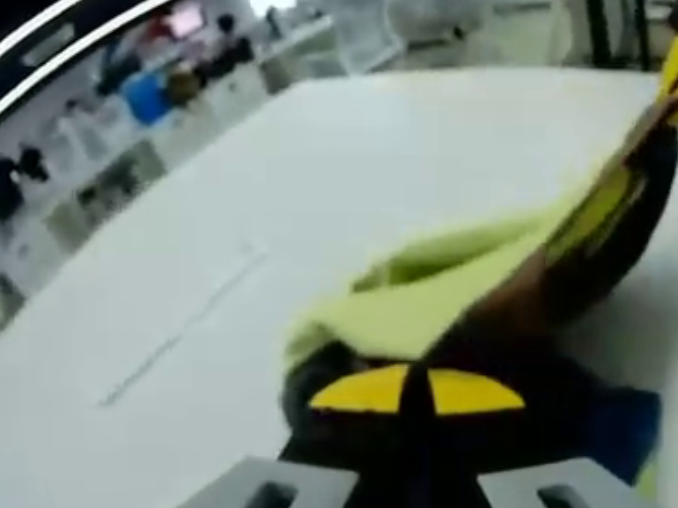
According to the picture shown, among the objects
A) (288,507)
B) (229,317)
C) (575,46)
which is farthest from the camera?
(575,46)

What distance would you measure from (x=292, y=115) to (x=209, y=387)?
64.2 cm

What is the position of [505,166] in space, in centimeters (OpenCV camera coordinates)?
(16.5, -8.6, 35.6)

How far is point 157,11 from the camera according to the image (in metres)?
4.626

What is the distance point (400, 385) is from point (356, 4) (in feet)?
7.502

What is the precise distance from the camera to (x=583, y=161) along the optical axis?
0.309 m

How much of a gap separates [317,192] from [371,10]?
2.005 metres

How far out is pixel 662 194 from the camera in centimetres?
14.0

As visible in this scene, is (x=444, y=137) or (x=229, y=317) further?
(x=444, y=137)

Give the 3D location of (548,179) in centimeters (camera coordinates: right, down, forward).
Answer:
(18.9, -6.6, 31.5)

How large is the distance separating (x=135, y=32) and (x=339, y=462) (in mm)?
6400

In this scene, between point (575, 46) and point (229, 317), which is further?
point (575, 46)

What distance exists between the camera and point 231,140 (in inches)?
34.47

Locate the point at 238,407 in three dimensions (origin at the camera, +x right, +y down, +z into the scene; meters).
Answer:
(-0.081, 0.120, 0.283)

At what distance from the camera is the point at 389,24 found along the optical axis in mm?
2090

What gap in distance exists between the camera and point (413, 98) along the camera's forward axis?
23.43 inches

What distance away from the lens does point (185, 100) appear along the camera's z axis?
6.710 feet

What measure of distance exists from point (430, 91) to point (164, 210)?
1.740 ft

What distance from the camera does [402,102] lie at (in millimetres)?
602

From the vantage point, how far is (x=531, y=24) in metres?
3.167

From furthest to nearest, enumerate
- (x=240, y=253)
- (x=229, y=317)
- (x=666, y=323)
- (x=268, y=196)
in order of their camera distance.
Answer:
(x=268, y=196)
(x=240, y=253)
(x=229, y=317)
(x=666, y=323)

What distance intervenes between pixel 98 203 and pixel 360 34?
11.444 ft
